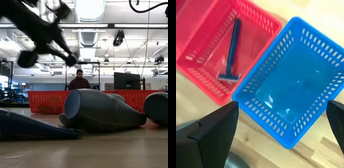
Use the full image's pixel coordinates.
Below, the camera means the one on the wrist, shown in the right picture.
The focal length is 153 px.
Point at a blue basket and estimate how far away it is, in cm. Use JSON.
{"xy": [296, 88], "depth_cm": 26.2}
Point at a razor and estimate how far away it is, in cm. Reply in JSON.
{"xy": [231, 49], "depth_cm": 26.9}
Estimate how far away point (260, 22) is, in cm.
25.0
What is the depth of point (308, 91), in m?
0.257
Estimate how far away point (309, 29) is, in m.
0.205
